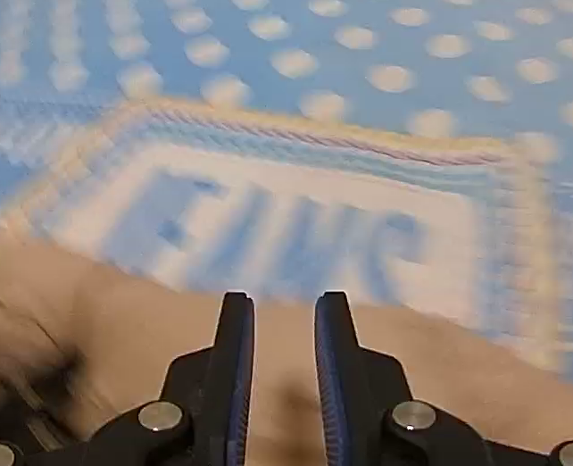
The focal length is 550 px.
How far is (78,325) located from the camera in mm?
223

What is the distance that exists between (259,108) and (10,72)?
24.6cm

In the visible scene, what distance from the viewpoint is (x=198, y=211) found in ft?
0.990

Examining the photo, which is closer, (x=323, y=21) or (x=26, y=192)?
(x=26, y=192)

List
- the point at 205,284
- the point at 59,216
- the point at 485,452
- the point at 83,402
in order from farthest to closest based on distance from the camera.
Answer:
the point at 59,216
the point at 205,284
the point at 83,402
the point at 485,452

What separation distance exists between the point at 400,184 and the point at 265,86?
130mm

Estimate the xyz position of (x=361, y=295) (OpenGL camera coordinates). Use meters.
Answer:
(0.036, -0.030, -0.257)

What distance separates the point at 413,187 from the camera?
0.976 ft

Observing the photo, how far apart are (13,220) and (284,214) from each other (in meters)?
0.168

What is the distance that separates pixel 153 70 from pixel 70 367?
10.22 inches

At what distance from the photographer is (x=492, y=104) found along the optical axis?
1.112 ft

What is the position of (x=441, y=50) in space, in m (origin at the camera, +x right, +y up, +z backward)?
(0.117, 0.135, -0.383)

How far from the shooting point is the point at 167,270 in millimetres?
277

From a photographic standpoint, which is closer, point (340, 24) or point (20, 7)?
point (340, 24)

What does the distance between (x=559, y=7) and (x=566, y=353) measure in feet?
1.120

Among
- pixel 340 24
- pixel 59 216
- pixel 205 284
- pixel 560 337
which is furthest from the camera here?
pixel 340 24

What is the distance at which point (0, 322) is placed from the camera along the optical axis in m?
0.225

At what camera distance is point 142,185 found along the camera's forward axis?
0.319m

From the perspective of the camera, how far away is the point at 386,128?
0.332 metres

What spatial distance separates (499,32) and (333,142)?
0.189m

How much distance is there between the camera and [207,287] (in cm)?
26.9

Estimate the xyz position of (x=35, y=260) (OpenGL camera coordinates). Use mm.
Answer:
(-124, -16, -251)
